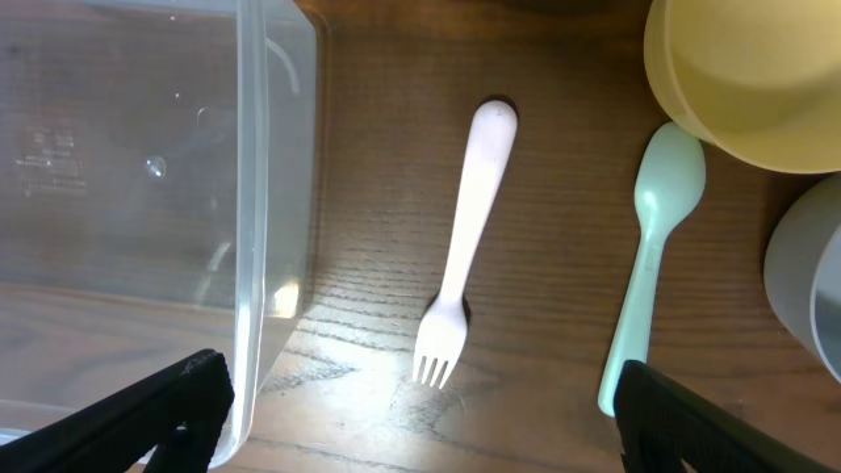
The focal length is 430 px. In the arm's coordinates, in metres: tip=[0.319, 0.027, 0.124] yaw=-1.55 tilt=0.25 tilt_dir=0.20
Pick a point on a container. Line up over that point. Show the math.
Container: at (159, 87)
Where the gripper would land: (429, 254)
Gap right in the picture ≈ -0.139 m
Gap up in the picture ≈ 0.087 m
Picture right, in the arm's axes = (cos(yaw), sin(yaw)) = (cos(-1.55), sin(-1.55)) = (0.021, -1.000)
Picture up, in the arm's axes = (-sin(yaw), cos(yaw)) = (1.000, 0.021)
Move = gap right × picture right + gap up × picture up = -0.139 × (0.021, -1.000) + 0.087 × (1.000, 0.021) = (0.084, 0.141) m
Target = tip + move = (0.319, 0.027) + (0.084, 0.141) = (0.403, 0.168) m
Length of the move = √(0.084² + 0.141²) = 0.164 m
Lined up before the move (within 0.02 m)? 0.164 ≥ 0.02, so no
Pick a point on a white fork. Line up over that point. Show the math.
White fork: at (442, 333)
Where the gripper would land: (429, 254)
Gap right in the picture ≈ 0.008 m
Gap up in the picture ≈ -0.041 m
Picture right, in the arm's axes = (cos(yaw), sin(yaw)) = (cos(-1.55), sin(-1.55)) = (0.021, -1.000)
Picture up, in the arm's axes = (-sin(yaw), cos(yaw)) = (1.000, 0.021)
Move = gap right × picture right + gap up × picture up = 0.008 × (0.021, -1.000) + (-0.041) × (1.000, 0.021) = (-0.041, -0.009) m
Target = tip + move = (0.319, 0.027) + (-0.041, -0.009) = (0.278, 0.018) m
Length of the move = √((-0.041)² + (-0.009)²) = 0.042 m
Lined up before the move (within 0.02 m)? 0.042 ≥ 0.02, so no
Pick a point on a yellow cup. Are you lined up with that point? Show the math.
Yellow cup: at (743, 54)
Where the gripper would land: (429, 254)
Gap right in the picture ≈ 0.147 m
Gap up in the picture ≈ 0.100 m
Picture right, in the arm's axes = (cos(yaw), sin(yaw)) = (cos(-1.55), sin(-1.55)) = (0.021, -1.000)
Picture up, in the arm's axes = (-sin(yaw), cos(yaw)) = (1.000, 0.021)
Move = gap right × picture right + gap up × picture up = 0.147 × (0.021, -1.000) + 0.100 × (1.000, 0.021) = (0.103, -0.145) m
Target = tip + move = (0.319, 0.027) + (0.103, -0.145) = (0.422, -0.118) m
Length of the move = √(0.103² + (-0.145)²) = 0.178 m
Lined up (within 0.02 m)? 0.178 ≥ 0.02, so no
